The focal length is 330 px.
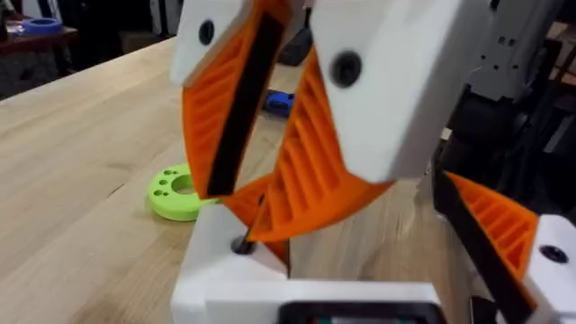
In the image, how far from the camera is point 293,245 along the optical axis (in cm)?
35.9

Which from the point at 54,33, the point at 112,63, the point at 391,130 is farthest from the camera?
the point at 54,33

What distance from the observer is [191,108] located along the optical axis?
0.16 metres

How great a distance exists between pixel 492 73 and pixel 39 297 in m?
0.51

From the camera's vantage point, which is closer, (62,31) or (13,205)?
(13,205)

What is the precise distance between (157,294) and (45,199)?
19.6 centimetres

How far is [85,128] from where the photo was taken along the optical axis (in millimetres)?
505

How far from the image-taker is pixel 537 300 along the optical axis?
0.15 m

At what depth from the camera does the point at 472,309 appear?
12.21 inches

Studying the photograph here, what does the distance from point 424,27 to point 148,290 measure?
30.6 centimetres

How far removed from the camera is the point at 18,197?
1.227 ft

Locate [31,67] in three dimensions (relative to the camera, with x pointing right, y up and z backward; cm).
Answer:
(-163.8, 63.2, -210.8)

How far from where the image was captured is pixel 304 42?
0.85 metres

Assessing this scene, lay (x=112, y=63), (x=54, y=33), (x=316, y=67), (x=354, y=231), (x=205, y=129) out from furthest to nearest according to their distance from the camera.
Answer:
1. (x=54, y=33)
2. (x=112, y=63)
3. (x=354, y=231)
4. (x=205, y=129)
5. (x=316, y=67)

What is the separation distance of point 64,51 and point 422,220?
2.05 meters

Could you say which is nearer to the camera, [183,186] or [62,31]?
[183,186]

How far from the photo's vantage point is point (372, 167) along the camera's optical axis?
3.99 inches

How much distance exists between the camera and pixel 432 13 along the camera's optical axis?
8.7cm

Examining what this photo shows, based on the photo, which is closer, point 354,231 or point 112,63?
point 354,231

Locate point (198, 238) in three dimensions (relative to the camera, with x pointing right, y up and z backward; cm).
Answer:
(-2.9, -2.5, -11.1)

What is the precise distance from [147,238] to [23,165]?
22.0 cm

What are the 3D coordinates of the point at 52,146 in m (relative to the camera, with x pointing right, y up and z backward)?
(-0.327, 0.027, -0.460)

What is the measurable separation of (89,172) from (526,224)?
456 millimetres
